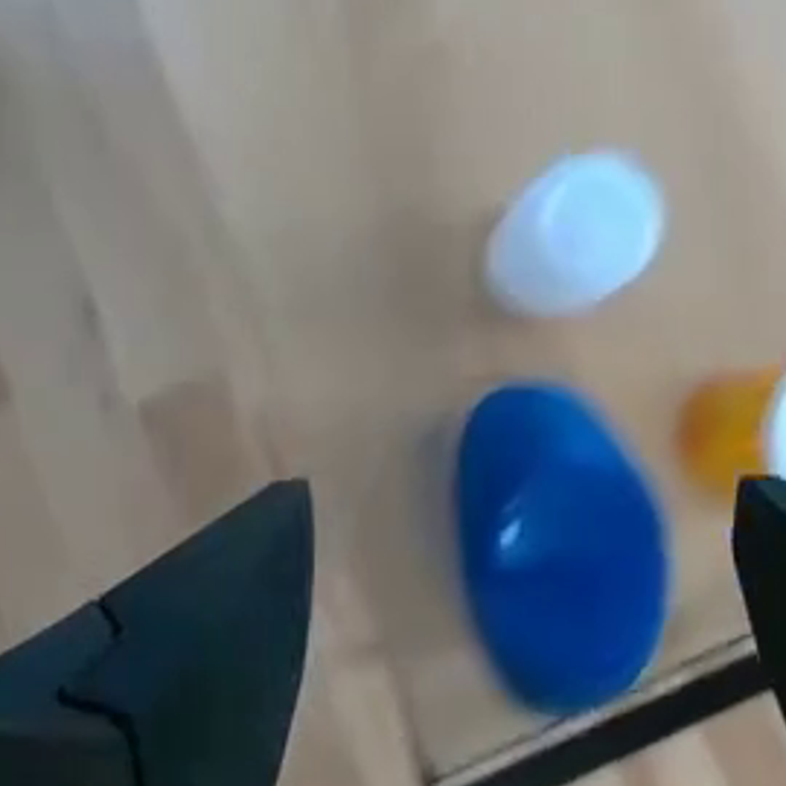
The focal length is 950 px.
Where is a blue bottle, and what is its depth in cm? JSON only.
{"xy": [563, 554], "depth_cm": 17.7}
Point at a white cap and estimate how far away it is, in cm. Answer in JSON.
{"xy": [577, 237], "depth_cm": 21.7}
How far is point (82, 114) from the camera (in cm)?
40.3
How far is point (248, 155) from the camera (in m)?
0.27
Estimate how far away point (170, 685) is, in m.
0.06
